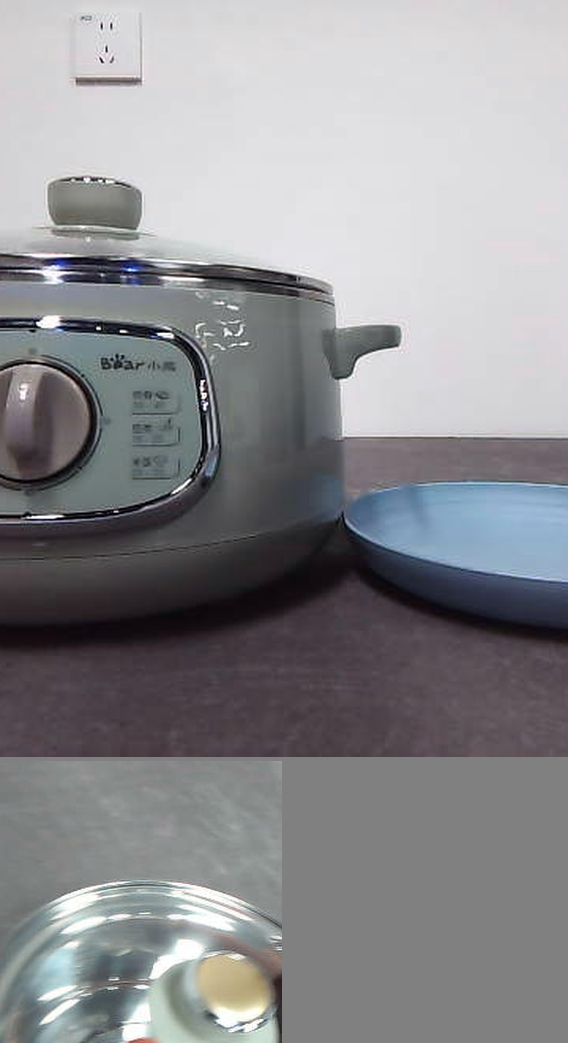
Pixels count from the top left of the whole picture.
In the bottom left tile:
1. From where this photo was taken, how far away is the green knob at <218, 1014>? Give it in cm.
Roughly 24.9 cm.
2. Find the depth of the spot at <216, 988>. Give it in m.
The spot at <216, 988> sits about 0.259 m away.
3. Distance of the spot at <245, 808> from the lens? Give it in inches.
Maybe 28.8 in.
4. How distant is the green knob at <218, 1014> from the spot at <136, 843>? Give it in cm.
It comes to 39.6 cm.
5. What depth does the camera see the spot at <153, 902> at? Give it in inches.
Roughly 14.6 in from the viewpoint.
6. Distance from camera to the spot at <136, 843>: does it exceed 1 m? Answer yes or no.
No
